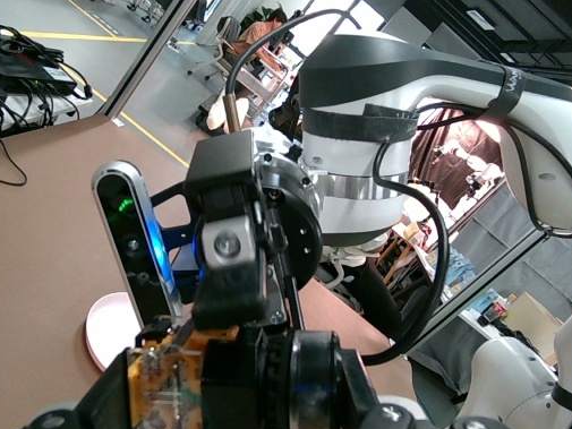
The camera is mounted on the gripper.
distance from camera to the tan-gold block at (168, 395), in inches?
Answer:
5.1 in
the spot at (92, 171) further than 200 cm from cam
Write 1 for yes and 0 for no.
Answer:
0
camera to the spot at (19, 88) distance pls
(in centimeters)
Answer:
100.4 cm
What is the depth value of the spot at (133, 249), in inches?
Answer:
6.3 in
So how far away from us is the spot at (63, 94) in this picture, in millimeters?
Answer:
1150 mm
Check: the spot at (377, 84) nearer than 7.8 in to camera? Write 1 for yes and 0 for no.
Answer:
0
